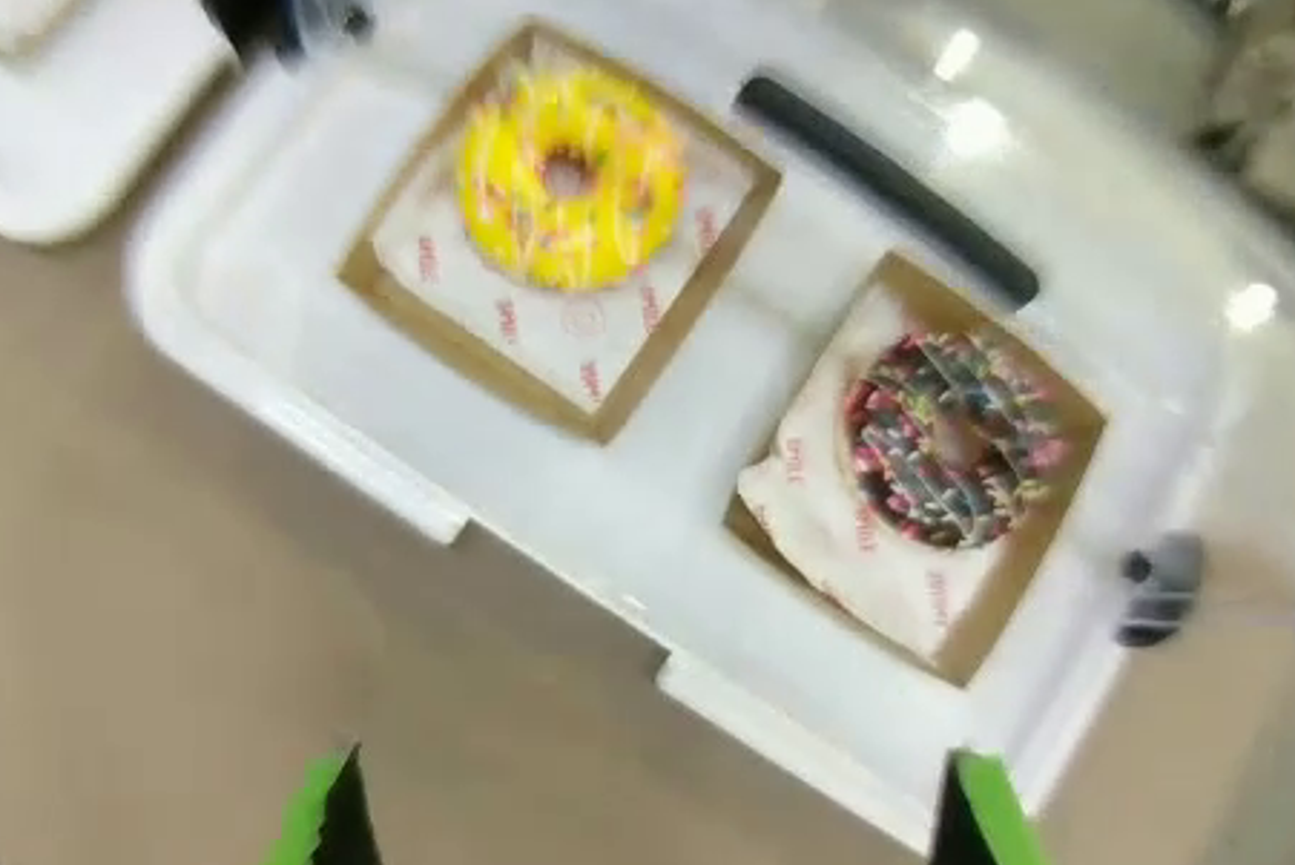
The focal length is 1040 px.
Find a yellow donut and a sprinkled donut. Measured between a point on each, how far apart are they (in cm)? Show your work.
Yellow donut: pixel (567, 168), depth ≈ 41.7 cm
Sprinkled donut: pixel (951, 426), depth ≈ 42.5 cm
Gap across the image ≈ 19.4 cm
Depth gap = 42.5 - 41.7 = 0.8 cm
Distance = √(gap across the image² + depth gap²) = √(19.4² + 0.8²) = 19.4 cm
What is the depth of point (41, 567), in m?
0.41
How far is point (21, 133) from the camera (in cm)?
40.6
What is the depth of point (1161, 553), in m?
0.42
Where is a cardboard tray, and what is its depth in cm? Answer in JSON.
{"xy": [937, 306], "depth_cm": 43.5}
